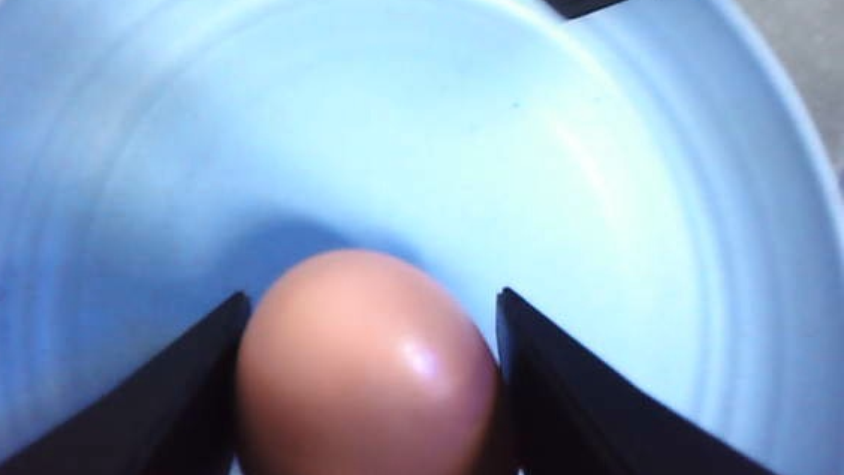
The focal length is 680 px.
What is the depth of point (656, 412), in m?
0.083
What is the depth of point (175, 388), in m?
0.089
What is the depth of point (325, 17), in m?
0.169
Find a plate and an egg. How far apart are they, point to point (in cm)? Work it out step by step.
Plate: at (283, 48), depth ≈ 16.7 cm
Egg: at (370, 381), depth ≈ 9.4 cm
Offset in the image plane ≈ 6.1 cm
Depth offset = 16.7 - 9.4 = 7.3 cm
Straight-line distance = sqrt(offset in the image plane^2 + depth offset^2) = sqrt(6.1^2 + 7.3^2) = 9.5 cm
